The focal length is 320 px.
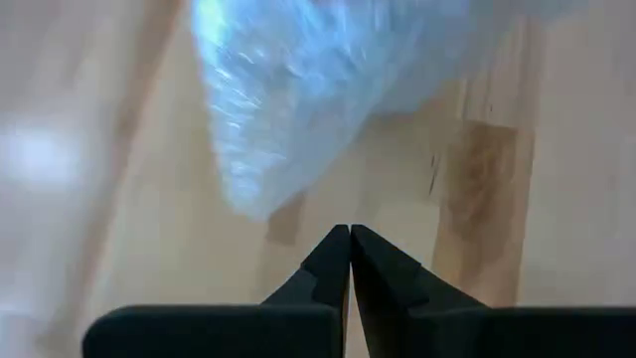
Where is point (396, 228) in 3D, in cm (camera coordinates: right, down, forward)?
(4.3, 2.6, 18.5)

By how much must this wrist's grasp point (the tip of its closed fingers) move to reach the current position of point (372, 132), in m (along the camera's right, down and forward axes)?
(0.020, -0.049, 0.082)

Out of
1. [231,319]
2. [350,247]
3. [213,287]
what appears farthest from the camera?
[213,287]

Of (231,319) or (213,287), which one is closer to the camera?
(231,319)

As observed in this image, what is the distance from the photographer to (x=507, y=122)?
0.189m

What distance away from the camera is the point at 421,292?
0.202 ft

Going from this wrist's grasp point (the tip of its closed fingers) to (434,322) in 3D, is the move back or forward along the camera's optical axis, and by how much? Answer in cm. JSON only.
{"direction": "back", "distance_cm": 6.2}

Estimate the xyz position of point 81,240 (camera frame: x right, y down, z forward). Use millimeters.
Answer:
(-143, 35, 191)

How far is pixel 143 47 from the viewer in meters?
0.201

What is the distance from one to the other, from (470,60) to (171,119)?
186 millimetres

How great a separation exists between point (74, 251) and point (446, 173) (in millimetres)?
226

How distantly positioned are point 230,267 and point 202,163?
0.208ft

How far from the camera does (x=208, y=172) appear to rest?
19.2cm

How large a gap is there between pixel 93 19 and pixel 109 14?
1.1 cm

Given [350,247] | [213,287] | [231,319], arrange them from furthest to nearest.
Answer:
[213,287], [350,247], [231,319]

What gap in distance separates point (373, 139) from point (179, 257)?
0.133m

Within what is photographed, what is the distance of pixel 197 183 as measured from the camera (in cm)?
19.2

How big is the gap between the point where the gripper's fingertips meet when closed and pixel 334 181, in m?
0.082

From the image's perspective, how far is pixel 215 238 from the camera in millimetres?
188

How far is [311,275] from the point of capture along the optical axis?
0.068 m

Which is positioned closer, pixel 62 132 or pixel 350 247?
pixel 350 247

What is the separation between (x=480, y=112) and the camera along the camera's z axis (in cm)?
19.0

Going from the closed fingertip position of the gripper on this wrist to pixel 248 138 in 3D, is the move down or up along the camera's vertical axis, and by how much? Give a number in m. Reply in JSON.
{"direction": "up", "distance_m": 0.045}

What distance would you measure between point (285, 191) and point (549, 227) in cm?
15.4

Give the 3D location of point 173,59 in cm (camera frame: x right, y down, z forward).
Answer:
(-9.2, -7.7, 19.9)

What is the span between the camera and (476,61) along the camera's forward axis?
0.639ft

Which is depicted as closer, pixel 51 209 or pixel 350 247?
pixel 350 247
